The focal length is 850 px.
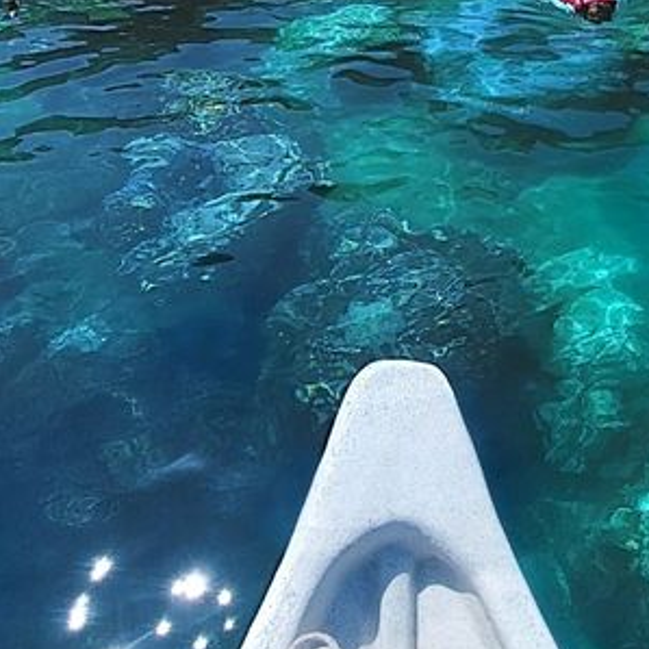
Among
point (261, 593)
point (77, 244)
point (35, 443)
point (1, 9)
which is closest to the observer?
point (261, 593)

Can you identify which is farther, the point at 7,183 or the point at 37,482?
the point at 7,183

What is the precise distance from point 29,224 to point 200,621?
12.1 feet

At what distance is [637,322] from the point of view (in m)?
5.54

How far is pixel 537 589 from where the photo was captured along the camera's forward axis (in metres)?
4.26

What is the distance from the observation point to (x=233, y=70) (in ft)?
29.2

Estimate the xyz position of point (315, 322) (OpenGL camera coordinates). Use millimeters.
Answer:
(-41, 33, -5740)

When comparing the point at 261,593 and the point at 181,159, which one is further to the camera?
the point at 181,159

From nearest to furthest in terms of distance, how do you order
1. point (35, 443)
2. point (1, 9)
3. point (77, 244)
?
point (35, 443) < point (77, 244) < point (1, 9)

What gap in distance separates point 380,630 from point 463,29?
7.74 m

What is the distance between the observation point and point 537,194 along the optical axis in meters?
6.77

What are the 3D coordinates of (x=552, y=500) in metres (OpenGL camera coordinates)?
(1.22, -0.92, -4.62)

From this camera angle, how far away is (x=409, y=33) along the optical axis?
376 inches

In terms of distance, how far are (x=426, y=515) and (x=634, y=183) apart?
4202mm

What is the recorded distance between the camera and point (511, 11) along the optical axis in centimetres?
997

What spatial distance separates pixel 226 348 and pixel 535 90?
14.8 feet

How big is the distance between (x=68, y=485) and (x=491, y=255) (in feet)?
10.2

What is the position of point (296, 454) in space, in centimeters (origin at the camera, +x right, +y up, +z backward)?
(-13, -69, -498)

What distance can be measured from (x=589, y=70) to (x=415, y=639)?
22.4ft

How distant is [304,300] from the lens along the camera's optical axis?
592 cm

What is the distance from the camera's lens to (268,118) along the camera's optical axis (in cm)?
803

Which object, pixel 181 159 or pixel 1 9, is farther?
pixel 1 9

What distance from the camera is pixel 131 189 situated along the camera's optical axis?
7.10m
